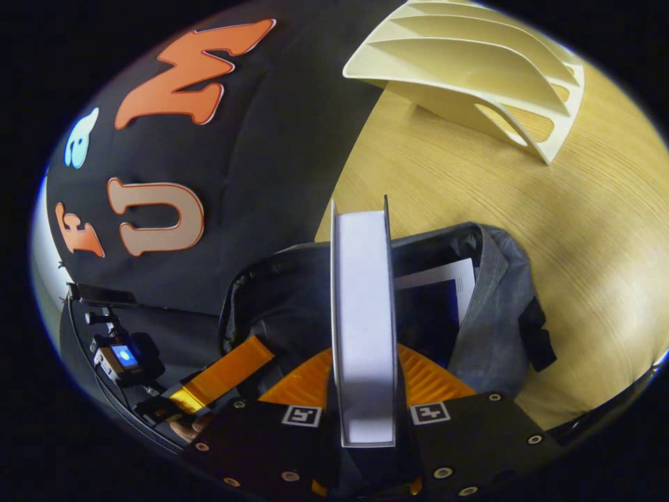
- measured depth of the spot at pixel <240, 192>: 544 millimeters
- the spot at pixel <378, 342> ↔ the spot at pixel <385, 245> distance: 58 millimeters
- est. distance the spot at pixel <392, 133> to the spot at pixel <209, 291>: 844 millimeters
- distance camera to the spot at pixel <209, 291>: 767 millimeters
